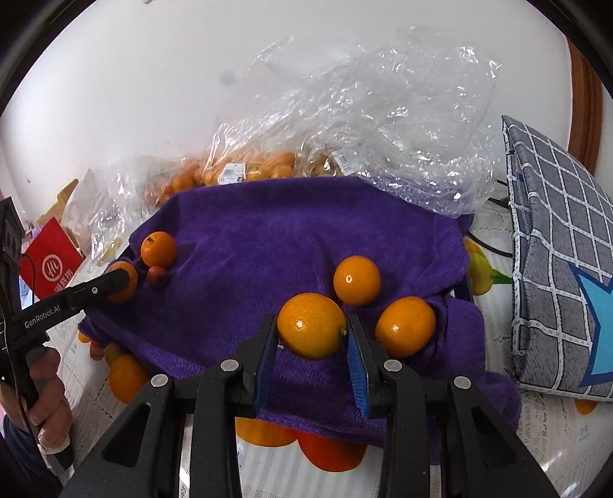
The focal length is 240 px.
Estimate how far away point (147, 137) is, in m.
0.413
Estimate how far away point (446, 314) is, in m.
0.127
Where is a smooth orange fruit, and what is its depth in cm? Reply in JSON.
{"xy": [311, 325], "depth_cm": 10.5}
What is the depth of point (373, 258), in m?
0.185
